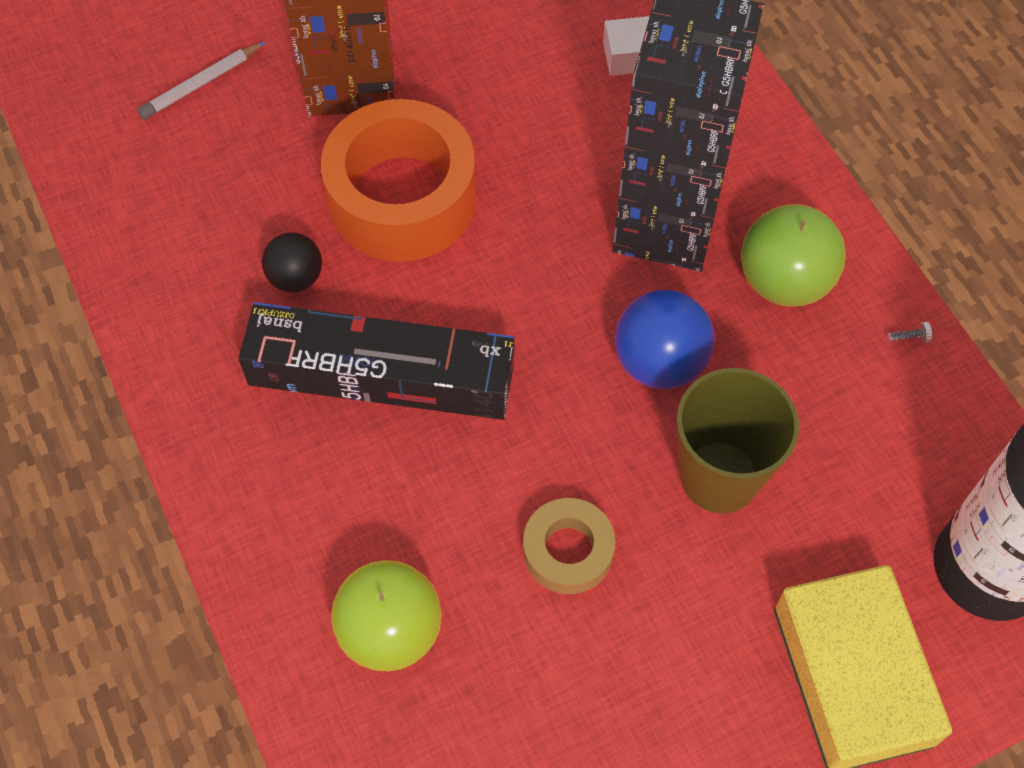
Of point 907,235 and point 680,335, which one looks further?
point 907,235

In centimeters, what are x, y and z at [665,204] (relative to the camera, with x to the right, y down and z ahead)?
(10.5, -12.3, 95.5)

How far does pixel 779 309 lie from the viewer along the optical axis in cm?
100.3

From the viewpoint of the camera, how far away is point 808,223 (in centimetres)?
95.8

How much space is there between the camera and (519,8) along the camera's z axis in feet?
3.712

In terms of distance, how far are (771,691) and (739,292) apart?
0.292m

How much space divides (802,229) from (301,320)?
348mm

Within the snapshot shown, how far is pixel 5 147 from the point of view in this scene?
1.924m

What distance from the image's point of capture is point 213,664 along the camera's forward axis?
1.594m

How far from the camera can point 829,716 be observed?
83.0 centimetres

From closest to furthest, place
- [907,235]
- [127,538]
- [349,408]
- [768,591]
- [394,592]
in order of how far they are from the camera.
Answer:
1. [394,592]
2. [768,591]
3. [349,408]
4. [127,538]
5. [907,235]

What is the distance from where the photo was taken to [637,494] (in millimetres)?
938

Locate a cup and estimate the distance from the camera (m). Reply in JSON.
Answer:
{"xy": [733, 437], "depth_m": 0.942}

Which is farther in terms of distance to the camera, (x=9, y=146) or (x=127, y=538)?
(x=9, y=146)

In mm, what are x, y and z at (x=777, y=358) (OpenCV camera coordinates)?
(188, -18, 985)

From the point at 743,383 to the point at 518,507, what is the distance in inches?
6.75

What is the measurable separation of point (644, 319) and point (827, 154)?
0.246m

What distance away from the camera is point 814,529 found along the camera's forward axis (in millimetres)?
926

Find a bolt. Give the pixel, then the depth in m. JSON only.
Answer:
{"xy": [917, 333], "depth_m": 0.984}
